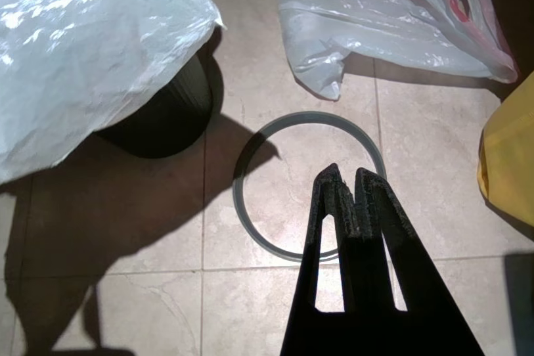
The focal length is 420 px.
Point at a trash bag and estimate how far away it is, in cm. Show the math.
Pixel: (401, 10)
Edge pixels: (282, 32), (493, 10)
Span in the image = sqrt((493 - 282)^2 + (32 - 10)^2) = 212 px
Actual span ≈ 34.5 cm
Distance = focal length * actual span / span in the image = 420 * 34.5 / 212 = 68.3 cm
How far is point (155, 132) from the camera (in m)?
0.631
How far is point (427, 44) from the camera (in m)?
0.696
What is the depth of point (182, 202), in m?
0.715
